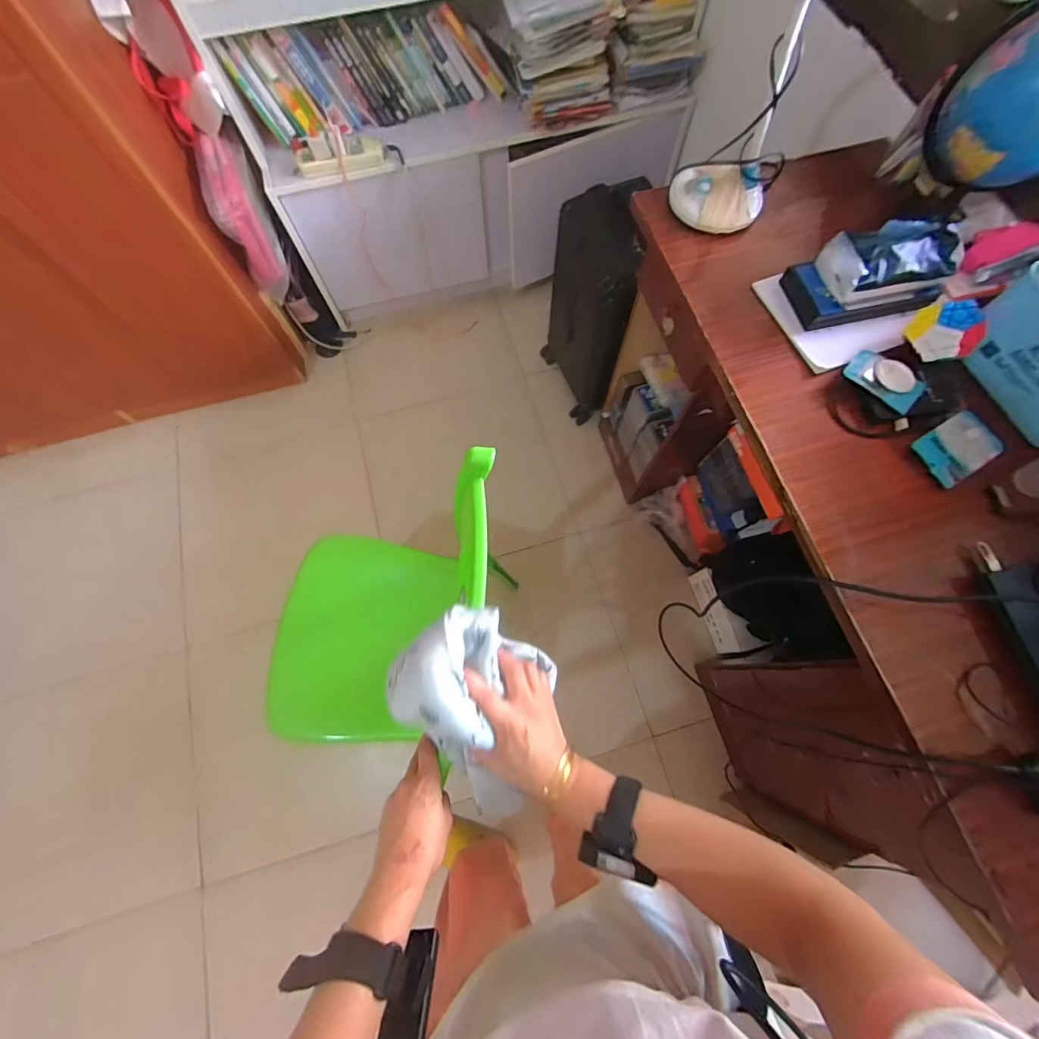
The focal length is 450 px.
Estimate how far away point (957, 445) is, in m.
0.590
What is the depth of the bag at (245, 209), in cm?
122.2
